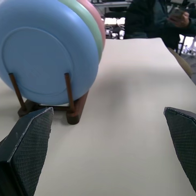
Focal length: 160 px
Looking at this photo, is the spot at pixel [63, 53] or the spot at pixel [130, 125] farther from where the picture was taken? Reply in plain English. The spot at pixel [130, 125], by depth.
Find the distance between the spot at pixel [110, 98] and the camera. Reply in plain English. That's 0.354m.
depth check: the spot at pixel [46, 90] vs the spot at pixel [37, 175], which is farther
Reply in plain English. It would be the spot at pixel [46, 90].
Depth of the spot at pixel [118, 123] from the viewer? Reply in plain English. It's roughly 0.289m from the lens.
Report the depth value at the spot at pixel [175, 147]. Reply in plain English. I'd estimate 0.089m.
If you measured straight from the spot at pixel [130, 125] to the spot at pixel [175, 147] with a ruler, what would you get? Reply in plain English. I get 0.196m.
